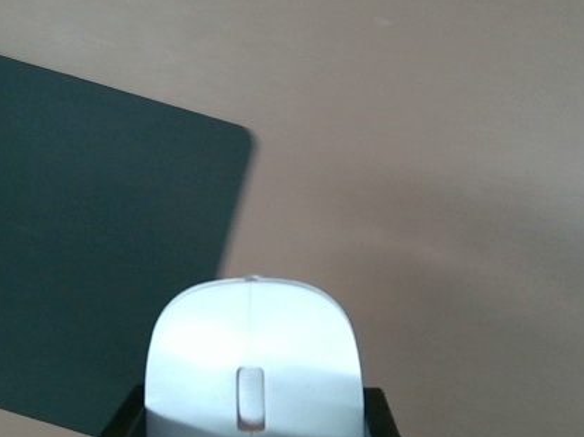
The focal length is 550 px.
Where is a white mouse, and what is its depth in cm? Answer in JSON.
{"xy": [255, 388], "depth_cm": 14.3}
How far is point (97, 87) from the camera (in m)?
0.296
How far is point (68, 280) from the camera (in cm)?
31.5
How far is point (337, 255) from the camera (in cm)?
30.8
